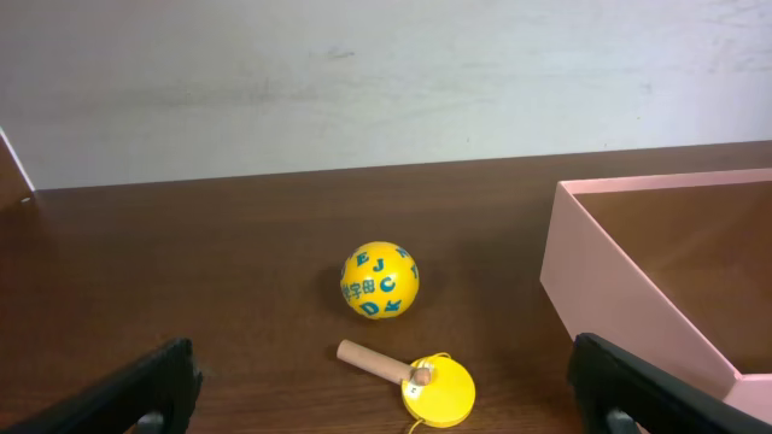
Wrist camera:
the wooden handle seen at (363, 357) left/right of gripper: left
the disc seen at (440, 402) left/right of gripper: right
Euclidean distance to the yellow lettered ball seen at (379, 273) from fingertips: 0.226 m
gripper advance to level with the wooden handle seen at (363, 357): 0.141 m
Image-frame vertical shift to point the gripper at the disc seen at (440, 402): down
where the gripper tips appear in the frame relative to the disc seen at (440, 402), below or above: above
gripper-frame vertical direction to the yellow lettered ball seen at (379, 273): down
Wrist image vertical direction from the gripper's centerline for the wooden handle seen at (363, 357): down
